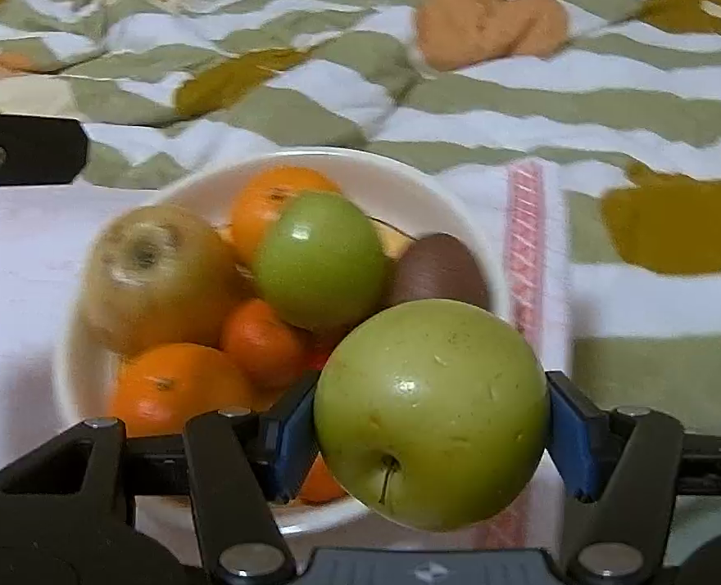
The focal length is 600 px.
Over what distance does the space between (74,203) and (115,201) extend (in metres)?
0.03

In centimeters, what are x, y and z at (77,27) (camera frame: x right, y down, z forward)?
(-50.0, -43.9, 90.2)

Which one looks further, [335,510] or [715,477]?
[335,510]

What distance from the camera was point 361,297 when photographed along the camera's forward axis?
0.748 ft

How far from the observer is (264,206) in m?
0.27

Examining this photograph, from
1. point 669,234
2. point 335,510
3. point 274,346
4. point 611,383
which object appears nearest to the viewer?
point 335,510

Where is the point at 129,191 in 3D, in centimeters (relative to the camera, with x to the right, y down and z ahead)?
(-15.9, -6.6, 39.4)

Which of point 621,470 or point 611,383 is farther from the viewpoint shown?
point 611,383

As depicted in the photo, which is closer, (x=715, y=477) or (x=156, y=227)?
(x=715, y=477)

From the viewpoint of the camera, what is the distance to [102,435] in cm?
9.0

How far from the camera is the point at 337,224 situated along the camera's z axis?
0.22 metres

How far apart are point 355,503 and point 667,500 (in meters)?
0.14

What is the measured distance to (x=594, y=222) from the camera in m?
0.47

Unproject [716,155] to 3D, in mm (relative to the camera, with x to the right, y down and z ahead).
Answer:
(385, -145, 573)

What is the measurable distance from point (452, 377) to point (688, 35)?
2.771ft

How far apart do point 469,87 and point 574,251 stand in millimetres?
348

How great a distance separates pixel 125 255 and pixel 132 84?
640 millimetres

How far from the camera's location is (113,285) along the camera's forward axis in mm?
238

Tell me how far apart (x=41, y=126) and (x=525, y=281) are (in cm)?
22.1

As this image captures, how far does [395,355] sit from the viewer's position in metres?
0.12

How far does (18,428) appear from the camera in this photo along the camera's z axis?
268 millimetres

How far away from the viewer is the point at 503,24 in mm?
751

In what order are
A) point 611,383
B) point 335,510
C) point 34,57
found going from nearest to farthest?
point 335,510
point 611,383
point 34,57
